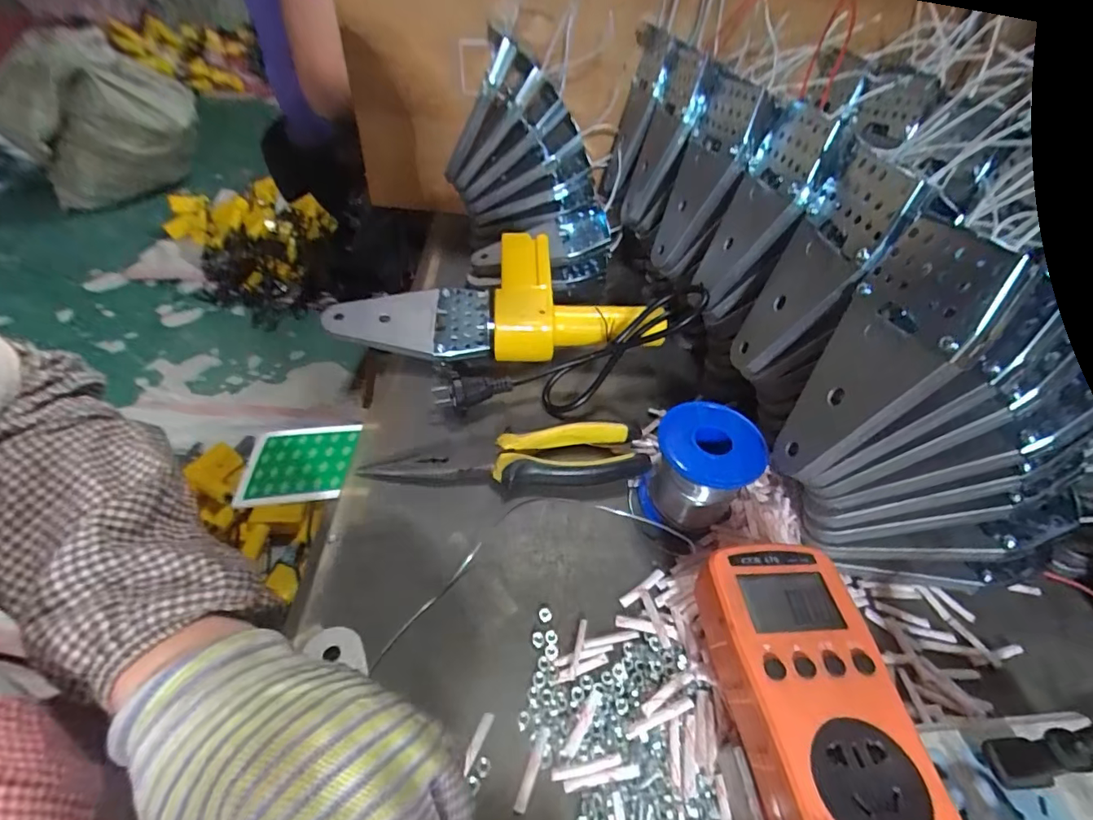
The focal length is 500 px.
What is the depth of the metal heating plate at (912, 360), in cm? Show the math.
Opposite edges: (773, 454), (1028, 270)
Actual span parallel to the image plane ~ 15.1 cm
Span in pixels = sqrt((1028 - 773)**2 + (454 - 270)**2) = 314 px
Distance from the camera = focal length * actual span / span in pixels = 500 * 15.1 / 314 = 24.0 cm
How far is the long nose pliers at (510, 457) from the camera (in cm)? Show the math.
Opposite edges: (359, 474), (638, 437)
Actual span parallel to the image plane ~ 18.8 cm
Span in pixels = sqrt((638 - 359)**2 + (474 - 437)**2) = 281 px
Distance from the camera = focal length * actual span / span in pixels = 500 * 18.8 / 281 = 33.5 cm
